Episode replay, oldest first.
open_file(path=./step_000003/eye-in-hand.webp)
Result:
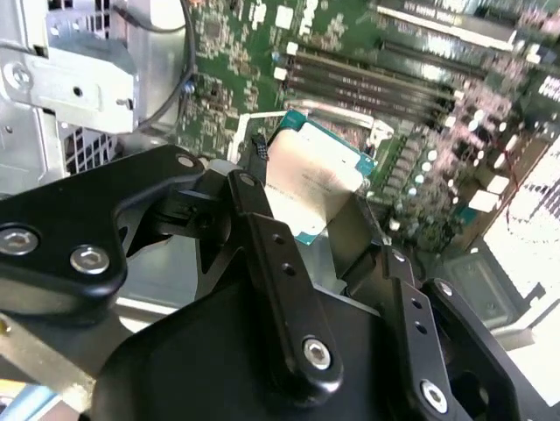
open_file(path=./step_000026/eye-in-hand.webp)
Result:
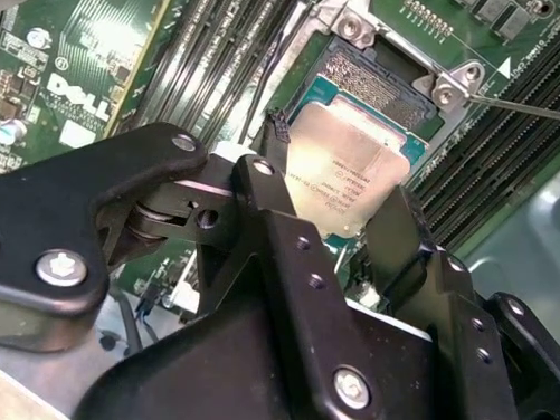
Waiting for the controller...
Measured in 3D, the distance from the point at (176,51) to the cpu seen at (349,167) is 8.1 cm.
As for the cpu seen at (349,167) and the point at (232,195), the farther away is the cpu seen at (349,167).
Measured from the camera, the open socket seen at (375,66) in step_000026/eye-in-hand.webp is 16.9 cm away.
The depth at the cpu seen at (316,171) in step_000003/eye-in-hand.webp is 15.4 cm.
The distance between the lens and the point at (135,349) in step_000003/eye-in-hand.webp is 5.7 cm.
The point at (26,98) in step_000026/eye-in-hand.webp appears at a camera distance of 19.1 cm.
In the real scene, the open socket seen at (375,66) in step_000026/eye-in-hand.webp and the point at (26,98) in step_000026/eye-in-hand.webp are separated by 14.6 cm, point to point.
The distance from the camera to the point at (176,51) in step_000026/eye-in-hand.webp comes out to 17.1 cm.
